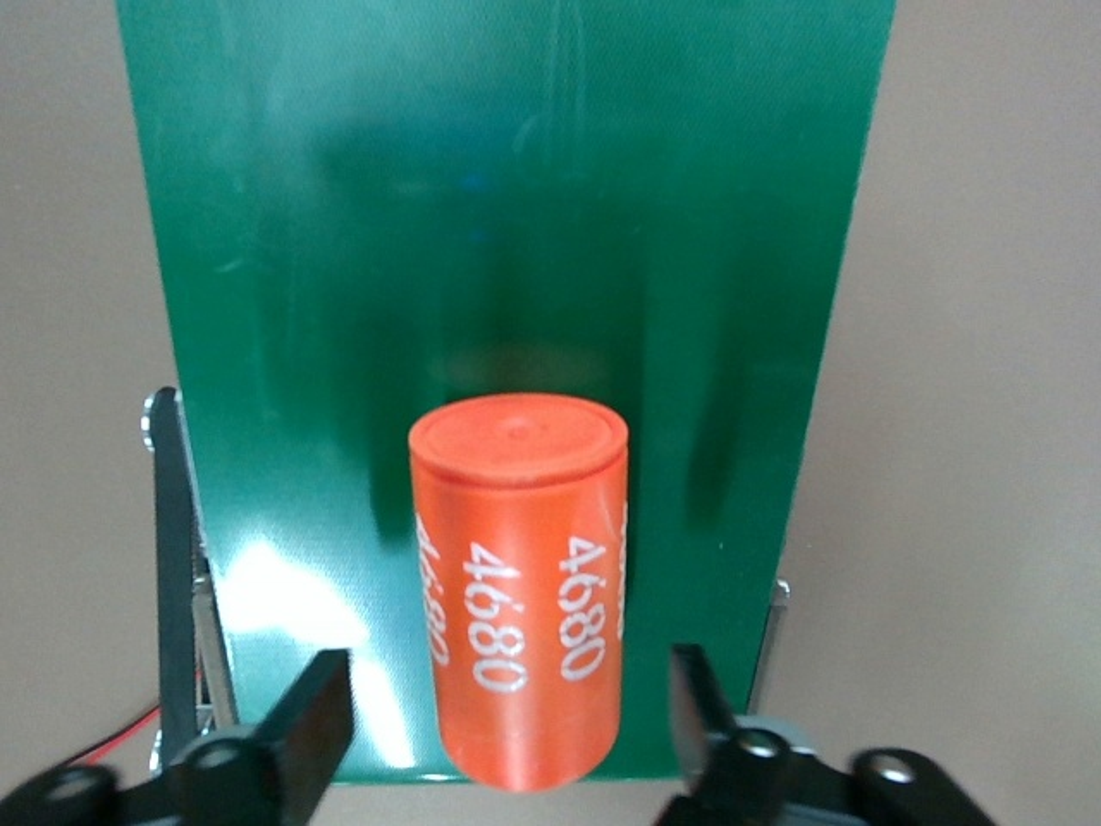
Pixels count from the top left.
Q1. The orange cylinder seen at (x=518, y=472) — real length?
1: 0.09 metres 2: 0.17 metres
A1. 1

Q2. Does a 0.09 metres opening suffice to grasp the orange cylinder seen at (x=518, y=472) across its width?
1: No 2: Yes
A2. 2

